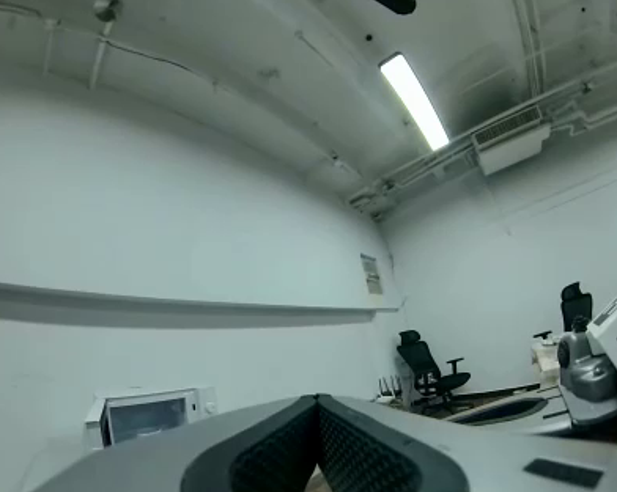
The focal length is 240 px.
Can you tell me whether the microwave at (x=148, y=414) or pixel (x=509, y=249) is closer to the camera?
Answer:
microwave at (x=148, y=414)
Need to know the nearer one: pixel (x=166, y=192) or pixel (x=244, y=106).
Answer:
pixel (x=166, y=192)
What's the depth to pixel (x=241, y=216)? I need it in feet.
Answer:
5.9
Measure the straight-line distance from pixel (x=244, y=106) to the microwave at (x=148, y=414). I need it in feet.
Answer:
7.1
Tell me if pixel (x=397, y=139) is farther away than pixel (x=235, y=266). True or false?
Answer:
true
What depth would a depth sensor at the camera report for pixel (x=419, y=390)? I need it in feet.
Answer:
7.1
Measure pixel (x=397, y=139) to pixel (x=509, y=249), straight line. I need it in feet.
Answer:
6.1
